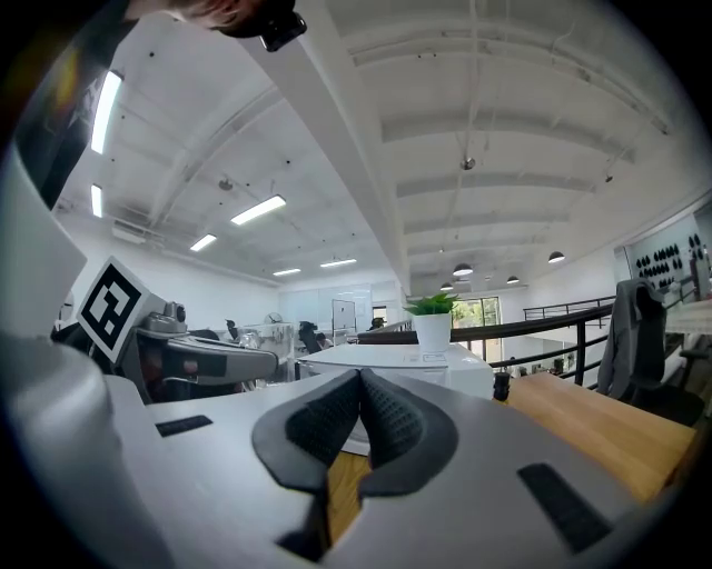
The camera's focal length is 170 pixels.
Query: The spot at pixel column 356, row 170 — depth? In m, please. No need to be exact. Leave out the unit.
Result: 1.2
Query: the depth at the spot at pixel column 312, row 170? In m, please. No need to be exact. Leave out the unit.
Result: 2.9
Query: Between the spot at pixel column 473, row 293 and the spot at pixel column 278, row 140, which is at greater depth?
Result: spot at pixel column 473, row 293
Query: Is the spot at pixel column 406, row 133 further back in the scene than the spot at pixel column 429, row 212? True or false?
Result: False
